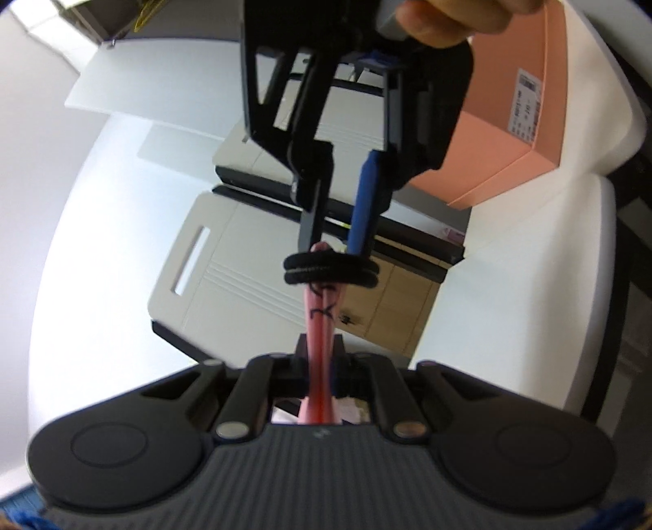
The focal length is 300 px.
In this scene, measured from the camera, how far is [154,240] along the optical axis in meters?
1.540

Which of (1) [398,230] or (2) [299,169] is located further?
(1) [398,230]

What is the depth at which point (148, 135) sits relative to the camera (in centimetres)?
161.1

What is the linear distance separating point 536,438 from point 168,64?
1237 millimetres

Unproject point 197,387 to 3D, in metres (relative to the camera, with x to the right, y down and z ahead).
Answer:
(-0.037, 0.034, 0.077)

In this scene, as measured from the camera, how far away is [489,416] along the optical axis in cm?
6.0

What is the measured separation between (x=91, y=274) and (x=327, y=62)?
84.79 inches

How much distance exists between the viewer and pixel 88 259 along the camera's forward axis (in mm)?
1591

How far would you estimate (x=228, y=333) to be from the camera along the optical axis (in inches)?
21.06

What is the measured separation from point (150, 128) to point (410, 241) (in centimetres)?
196.2

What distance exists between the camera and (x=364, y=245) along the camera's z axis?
15.8cm

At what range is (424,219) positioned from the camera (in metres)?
0.719

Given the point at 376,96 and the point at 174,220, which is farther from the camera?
the point at 174,220

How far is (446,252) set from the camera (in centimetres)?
46.9

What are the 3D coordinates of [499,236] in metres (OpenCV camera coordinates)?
(0.219, -0.041, 0.328)

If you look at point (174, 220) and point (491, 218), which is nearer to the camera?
point (491, 218)

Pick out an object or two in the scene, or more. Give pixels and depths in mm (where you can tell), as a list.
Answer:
- shopping bag (321, 326): 122 mm
- salmon-coloured box (509, 135): 224 mm
- black elastic band (330, 270)
- white worktop (509, 285): 262 mm

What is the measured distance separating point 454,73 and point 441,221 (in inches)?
23.83
